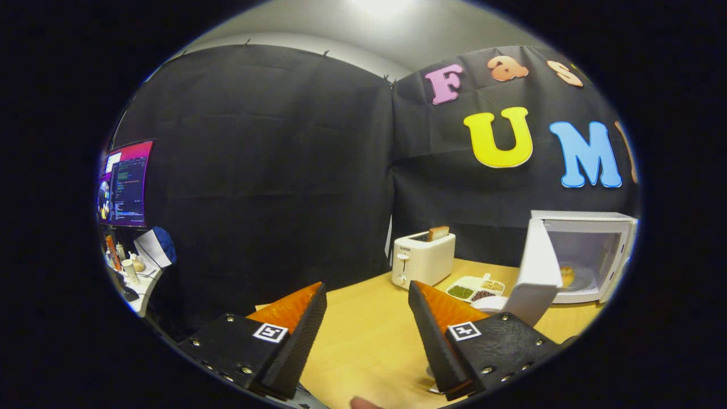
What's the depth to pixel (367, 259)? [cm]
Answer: approximately 93.0 centimeters
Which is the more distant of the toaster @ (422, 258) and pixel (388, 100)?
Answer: pixel (388, 100)
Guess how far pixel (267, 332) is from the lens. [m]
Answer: approximately 0.059 meters
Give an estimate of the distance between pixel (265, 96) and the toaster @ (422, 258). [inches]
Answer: approximately 39.2 inches
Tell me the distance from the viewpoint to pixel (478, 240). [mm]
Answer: approximately 673 millimeters
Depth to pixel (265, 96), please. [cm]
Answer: approximately 60.6 centimeters
